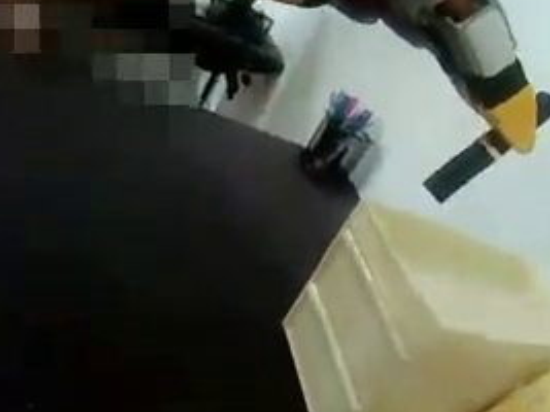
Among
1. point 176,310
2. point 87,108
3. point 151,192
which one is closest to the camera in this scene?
point 176,310

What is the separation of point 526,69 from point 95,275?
525 millimetres

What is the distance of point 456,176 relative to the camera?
235mm

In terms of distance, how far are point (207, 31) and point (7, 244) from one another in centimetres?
110.0

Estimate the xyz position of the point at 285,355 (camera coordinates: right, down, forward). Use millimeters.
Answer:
(6, 129, 365)

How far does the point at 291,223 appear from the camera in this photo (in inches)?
21.98

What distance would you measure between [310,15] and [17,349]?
4.427 feet

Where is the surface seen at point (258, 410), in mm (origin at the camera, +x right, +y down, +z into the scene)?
(-18, 151, 302)

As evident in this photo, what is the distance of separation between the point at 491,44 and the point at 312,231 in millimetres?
416

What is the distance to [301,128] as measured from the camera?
1.079 meters

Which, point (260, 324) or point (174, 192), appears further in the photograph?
point (174, 192)

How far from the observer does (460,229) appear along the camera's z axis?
19.64 inches

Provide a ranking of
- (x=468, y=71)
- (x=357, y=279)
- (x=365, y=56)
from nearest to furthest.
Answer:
1. (x=468, y=71)
2. (x=357, y=279)
3. (x=365, y=56)

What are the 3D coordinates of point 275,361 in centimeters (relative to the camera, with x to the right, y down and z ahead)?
(-0.4, 13.0, 35.3)

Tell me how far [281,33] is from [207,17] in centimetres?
36.2

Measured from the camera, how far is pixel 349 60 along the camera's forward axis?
0.951 m

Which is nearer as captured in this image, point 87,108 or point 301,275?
point 301,275

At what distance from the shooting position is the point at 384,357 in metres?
0.255

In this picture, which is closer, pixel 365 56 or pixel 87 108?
pixel 87 108

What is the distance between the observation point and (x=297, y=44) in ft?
4.437

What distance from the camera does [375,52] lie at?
0.849 metres

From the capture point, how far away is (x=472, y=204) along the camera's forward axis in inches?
19.30

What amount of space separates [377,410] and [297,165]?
506mm
